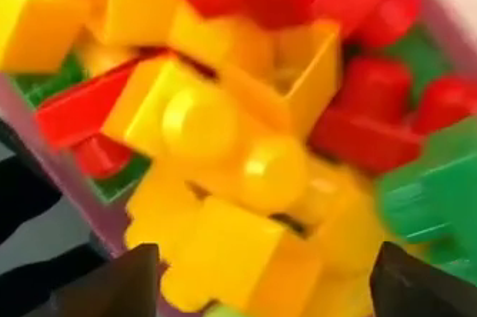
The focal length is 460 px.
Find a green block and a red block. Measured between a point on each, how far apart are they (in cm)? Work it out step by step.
Green block: pixel (34, 86), depth ≈ 21.6 cm
Red block: pixel (457, 99), depth ≈ 16.5 cm
Gap across the image ≈ 17.3 cm
Depth gap = 21.6 − 16.5 = 5.1 cm
Total distance = √(gap across the image² + depth gap²) = √(17.3² + 5.1²) = 18.0 cm
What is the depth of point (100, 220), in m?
0.23
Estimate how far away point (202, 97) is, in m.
0.15
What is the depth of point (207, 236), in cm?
17.5
